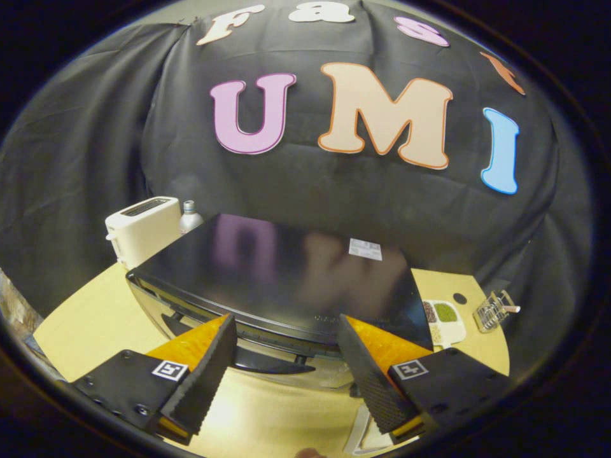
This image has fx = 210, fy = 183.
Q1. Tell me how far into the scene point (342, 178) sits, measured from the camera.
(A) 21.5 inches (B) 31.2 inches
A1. A

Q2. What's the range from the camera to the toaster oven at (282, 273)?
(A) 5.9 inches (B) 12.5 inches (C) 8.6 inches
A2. C

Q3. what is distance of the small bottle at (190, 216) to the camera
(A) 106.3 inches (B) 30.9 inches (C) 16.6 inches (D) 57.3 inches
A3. C

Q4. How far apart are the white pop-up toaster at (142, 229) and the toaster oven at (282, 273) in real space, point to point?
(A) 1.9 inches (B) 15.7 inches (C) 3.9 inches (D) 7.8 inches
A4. B

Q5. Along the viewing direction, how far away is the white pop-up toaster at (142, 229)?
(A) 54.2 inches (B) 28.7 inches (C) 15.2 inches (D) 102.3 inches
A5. C

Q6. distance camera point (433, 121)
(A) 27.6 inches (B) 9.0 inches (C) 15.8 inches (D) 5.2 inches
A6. C

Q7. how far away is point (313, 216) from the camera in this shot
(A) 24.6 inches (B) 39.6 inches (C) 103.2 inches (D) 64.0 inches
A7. A

